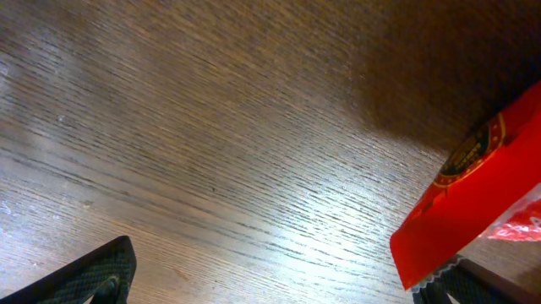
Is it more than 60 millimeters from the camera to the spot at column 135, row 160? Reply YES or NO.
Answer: YES
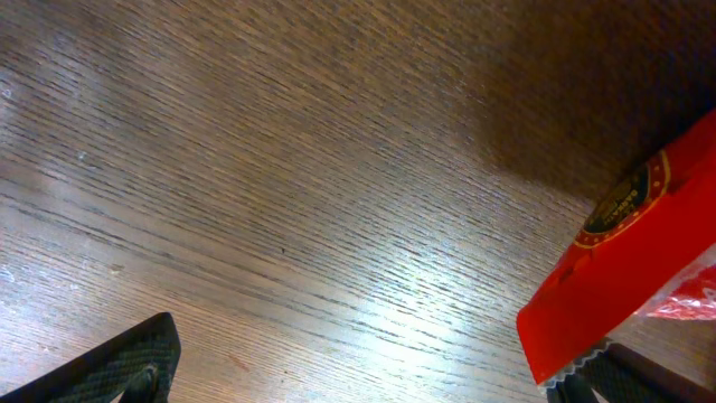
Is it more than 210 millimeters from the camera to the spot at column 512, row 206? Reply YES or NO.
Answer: NO
